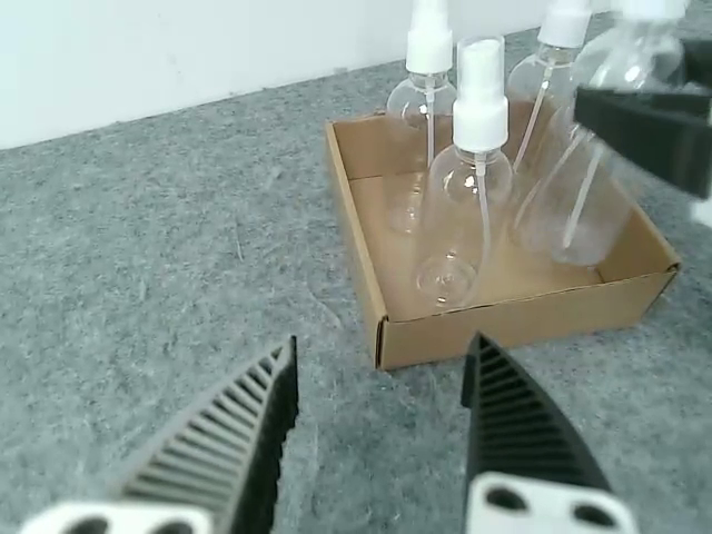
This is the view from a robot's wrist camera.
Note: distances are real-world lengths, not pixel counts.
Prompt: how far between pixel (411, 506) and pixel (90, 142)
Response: 36.2 cm

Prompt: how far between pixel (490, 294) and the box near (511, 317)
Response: 5.3 cm

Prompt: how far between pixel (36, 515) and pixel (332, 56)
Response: 39.6 cm

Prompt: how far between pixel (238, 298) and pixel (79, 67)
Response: 23.3 cm

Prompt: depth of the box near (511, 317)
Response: 24.9 cm

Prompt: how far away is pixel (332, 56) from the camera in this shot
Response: 45.0 cm

